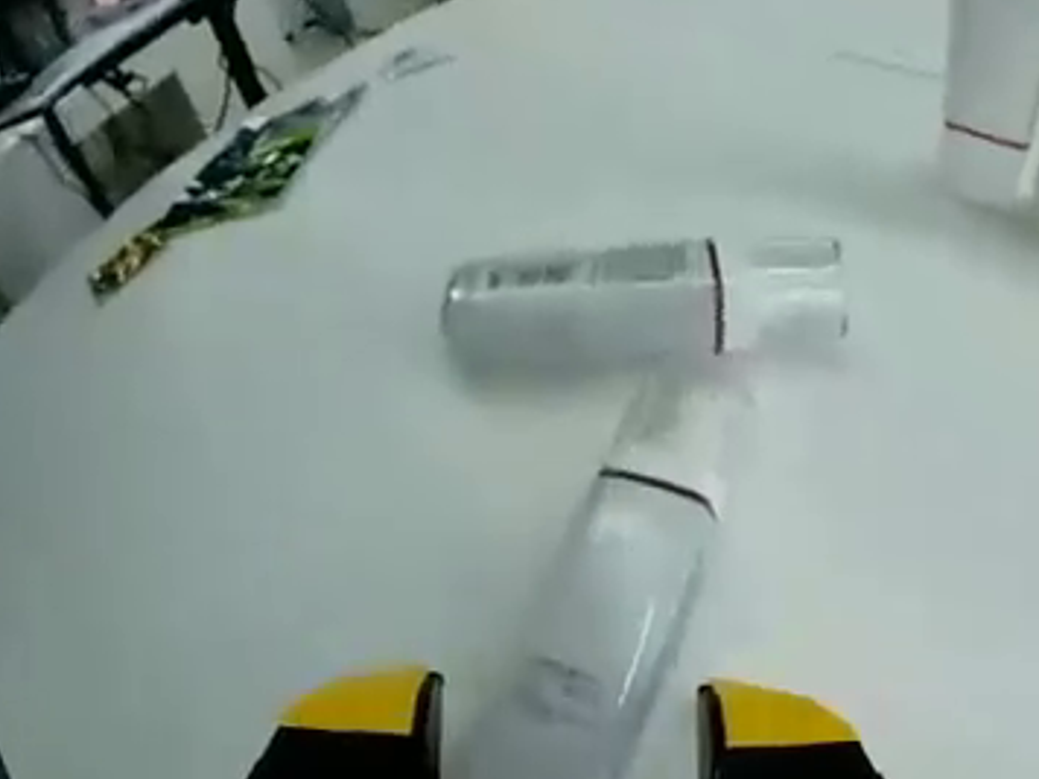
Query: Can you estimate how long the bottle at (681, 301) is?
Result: Around 11.8 centimeters, longest side.
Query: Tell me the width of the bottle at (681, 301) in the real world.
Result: Somewhere near 3.3 centimeters.
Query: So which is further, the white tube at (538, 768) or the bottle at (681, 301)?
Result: It would be the bottle.
